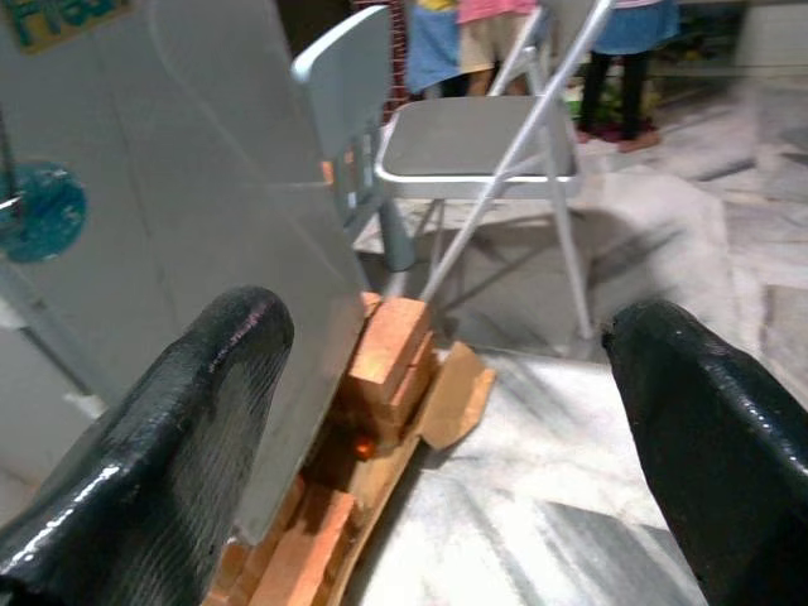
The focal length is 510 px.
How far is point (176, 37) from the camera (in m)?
0.471
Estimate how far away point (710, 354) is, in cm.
7.5
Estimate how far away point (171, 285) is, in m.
0.479
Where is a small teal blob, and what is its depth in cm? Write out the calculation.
Pixel: (43, 224)
Opposite edges: (43, 162), (43, 260)
Apparent span = 260 − 162 = 98 px
Actual span ≈ 6.9 cm
Depth = focal length × actual span ÷ apparent span = 510 × 6.9 ÷ 98 = 35.9 cm
